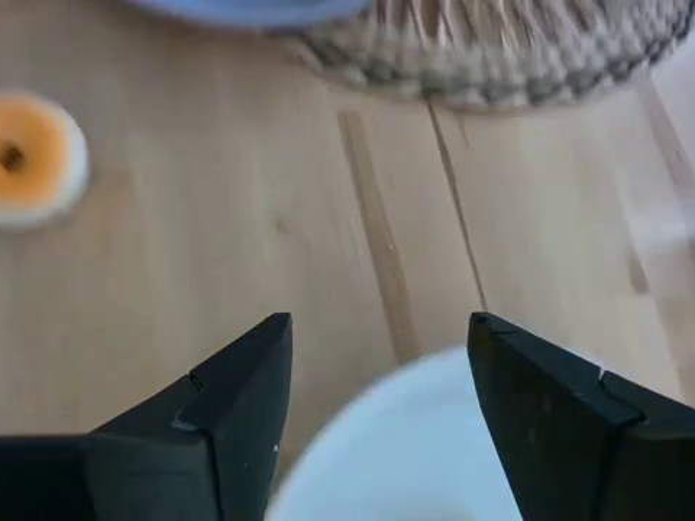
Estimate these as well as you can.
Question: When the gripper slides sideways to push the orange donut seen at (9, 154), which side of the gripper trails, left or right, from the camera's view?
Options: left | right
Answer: right

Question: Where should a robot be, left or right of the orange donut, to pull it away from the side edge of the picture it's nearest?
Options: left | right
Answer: right

